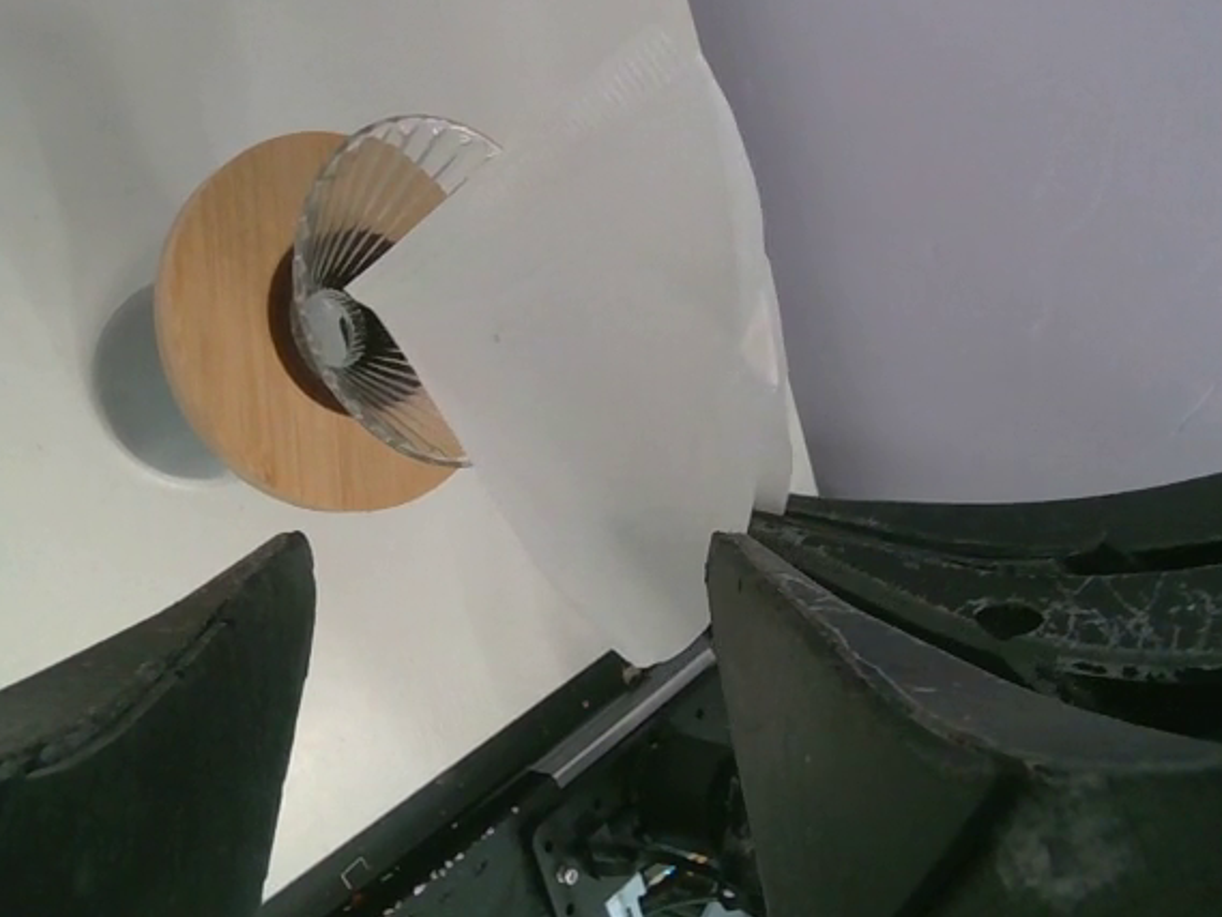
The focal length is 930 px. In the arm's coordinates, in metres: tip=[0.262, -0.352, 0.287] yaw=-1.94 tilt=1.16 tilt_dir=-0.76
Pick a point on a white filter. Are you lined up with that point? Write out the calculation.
White filter: at (570, 299)
Where the gripper would land if it went straight down: (45, 564)
Gap right in the picture ~ 0.011 m
Gap up in the picture ~ 0.044 m
Picture right, in the arm's axes = (cos(yaw), sin(yaw)) = (cos(-1.94), sin(-1.94)) = (-0.361, -0.933)
Picture up, in the arm's axes = (-sin(yaw), cos(yaw)) = (0.933, -0.361)
Move = gap right * picture right + gap up * picture up = 0.011 * (-0.361, -0.933) + 0.044 * (0.933, -0.361) = (0.037, -0.026) m
Goal = tip + move = (0.262, -0.352) + (0.037, -0.026) = (0.299, -0.378) m
Length of the move = sqrt(0.037**2 + (-0.026)**2) = 0.045 m
Lined up (within 0.02 m)? 0.045 >= 0.02, so no
